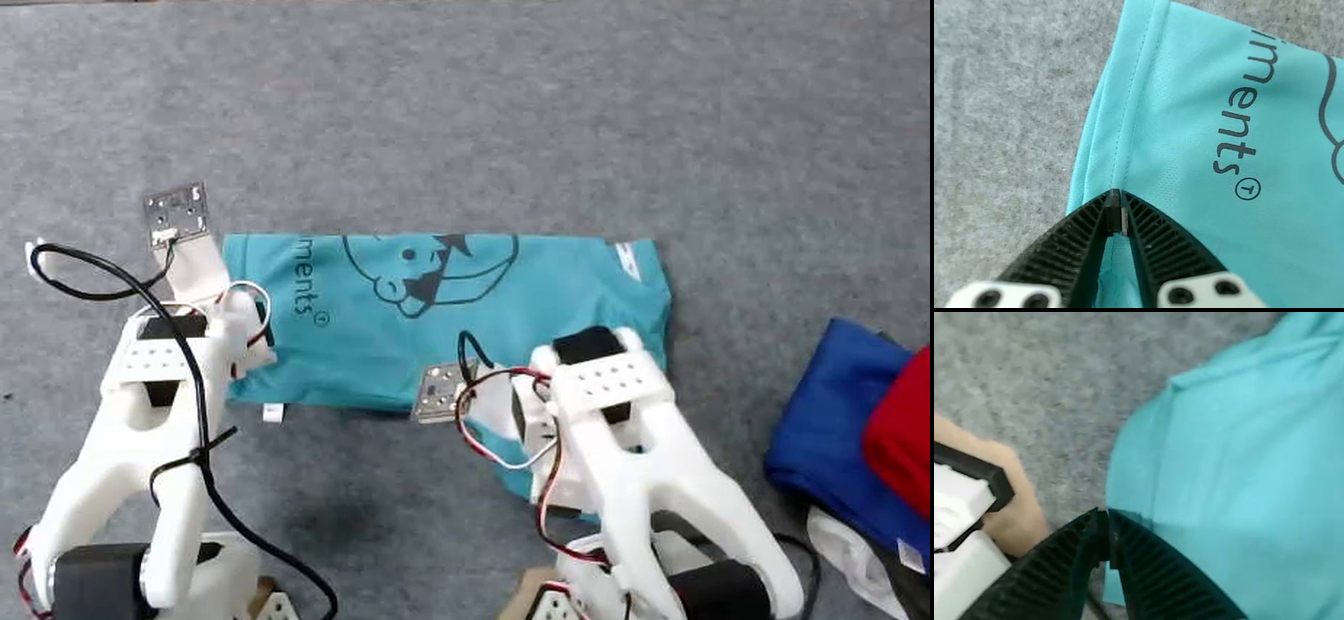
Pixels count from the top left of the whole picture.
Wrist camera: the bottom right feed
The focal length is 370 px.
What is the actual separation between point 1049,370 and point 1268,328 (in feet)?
0.206

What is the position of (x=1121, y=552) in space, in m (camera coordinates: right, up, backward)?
(-0.005, -0.026, -0.111)

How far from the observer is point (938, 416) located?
0.134 metres

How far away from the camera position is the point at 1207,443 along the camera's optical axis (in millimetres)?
110

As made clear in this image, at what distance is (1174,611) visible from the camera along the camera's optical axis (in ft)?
0.286

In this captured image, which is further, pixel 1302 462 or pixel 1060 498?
pixel 1060 498

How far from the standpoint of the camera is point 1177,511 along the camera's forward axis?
0.125 meters

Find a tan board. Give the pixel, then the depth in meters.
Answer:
(1015, 512), 0.153 meters

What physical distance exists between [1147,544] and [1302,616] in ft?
0.230

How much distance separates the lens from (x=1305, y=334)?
91mm

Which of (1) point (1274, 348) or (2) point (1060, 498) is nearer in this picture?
(1) point (1274, 348)

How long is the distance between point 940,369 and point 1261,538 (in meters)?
0.120

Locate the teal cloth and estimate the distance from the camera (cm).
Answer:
(1269, 485), 11.3 cm

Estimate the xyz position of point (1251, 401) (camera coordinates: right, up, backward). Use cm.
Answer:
(3.0, 1.7, -10.1)

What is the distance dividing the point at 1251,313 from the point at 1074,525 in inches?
3.13

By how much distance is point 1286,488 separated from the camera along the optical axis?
0.113 meters

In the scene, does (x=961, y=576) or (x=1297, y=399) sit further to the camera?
(x=961, y=576)

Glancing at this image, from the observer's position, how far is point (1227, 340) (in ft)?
0.318

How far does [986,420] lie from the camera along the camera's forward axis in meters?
0.130
